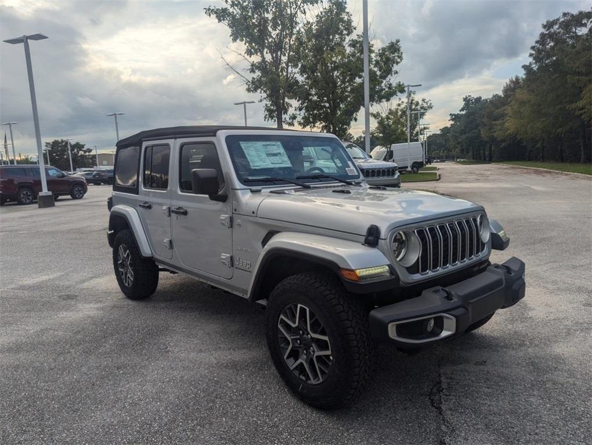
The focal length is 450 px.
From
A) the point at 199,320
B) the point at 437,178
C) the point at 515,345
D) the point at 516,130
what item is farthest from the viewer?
the point at 516,130

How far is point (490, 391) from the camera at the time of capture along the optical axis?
3092mm

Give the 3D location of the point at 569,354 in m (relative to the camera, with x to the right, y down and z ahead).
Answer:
(2.20, 1.06, 3.60)

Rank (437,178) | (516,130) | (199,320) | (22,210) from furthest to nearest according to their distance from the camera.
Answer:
(516,130) > (437,178) > (22,210) > (199,320)

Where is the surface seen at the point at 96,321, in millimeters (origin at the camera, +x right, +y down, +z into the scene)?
(-2096, 1046, 4707)

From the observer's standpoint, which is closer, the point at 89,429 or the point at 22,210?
the point at 89,429

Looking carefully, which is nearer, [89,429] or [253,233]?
[89,429]

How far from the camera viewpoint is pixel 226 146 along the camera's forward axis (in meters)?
3.83

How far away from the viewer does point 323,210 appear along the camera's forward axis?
3.01 metres

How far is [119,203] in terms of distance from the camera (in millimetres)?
5523

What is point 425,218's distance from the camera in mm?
2912

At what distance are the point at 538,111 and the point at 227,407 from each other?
4854 centimetres

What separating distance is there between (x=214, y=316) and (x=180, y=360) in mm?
1029

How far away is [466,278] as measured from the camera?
3.23 m

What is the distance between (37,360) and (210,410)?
1.85m

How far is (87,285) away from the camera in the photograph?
6.16 metres

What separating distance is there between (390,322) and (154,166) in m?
3.22

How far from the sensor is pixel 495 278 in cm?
314

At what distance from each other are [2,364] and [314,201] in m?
2.98

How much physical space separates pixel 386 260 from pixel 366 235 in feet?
0.64

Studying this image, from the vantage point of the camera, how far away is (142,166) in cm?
495

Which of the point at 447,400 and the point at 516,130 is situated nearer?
the point at 447,400

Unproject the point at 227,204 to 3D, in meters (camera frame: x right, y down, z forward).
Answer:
(-0.56, -0.15, 3.69)
